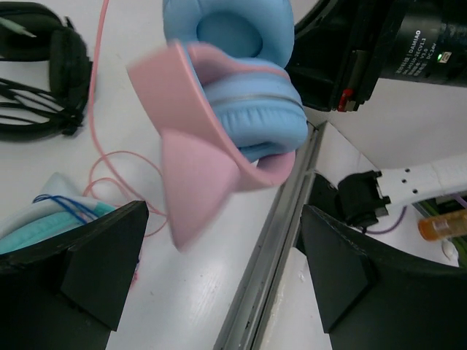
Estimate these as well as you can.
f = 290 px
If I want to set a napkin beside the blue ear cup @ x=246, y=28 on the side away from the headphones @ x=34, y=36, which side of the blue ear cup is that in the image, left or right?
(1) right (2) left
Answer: (1) right
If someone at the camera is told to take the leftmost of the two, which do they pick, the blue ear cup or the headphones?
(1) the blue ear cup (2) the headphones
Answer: (2) the headphones
